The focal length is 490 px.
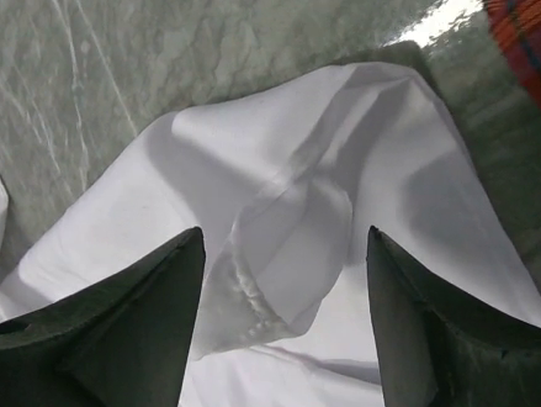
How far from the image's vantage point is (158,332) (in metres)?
0.107

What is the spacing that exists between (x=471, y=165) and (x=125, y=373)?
10.2cm

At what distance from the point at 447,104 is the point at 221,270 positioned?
0.290ft

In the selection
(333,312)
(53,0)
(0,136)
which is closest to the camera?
(333,312)

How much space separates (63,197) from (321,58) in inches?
9.76

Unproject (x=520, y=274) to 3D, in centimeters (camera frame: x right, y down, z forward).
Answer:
(7.2, 2.1, 13.6)

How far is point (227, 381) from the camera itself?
275 millimetres

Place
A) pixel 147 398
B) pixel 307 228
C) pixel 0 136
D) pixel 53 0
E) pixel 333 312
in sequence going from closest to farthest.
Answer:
pixel 147 398 → pixel 307 228 → pixel 333 312 → pixel 53 0 → pixel 0 136

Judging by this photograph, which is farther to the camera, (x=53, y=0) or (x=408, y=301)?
(x=53, y=0)

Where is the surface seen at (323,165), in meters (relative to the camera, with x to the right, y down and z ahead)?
(0.018, -0.013, 0.165)

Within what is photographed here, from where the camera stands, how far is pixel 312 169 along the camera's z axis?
167 millimetres

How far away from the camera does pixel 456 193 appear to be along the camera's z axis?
0.139m

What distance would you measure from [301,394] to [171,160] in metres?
0.124

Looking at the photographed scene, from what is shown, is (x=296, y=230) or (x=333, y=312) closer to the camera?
(x=296, y=230)

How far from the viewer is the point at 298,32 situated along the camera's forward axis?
0.500 feet

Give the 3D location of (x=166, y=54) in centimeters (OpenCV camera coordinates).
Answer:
(-4.3, -6.1, 20.0)

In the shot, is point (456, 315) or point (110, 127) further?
point (110, 127)

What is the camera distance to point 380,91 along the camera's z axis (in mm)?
138

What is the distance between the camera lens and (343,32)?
14.2cm

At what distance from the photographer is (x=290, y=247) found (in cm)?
17.8

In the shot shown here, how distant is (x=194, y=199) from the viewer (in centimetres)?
20.0

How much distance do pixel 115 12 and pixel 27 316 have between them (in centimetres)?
16.3

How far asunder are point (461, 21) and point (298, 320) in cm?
11.2
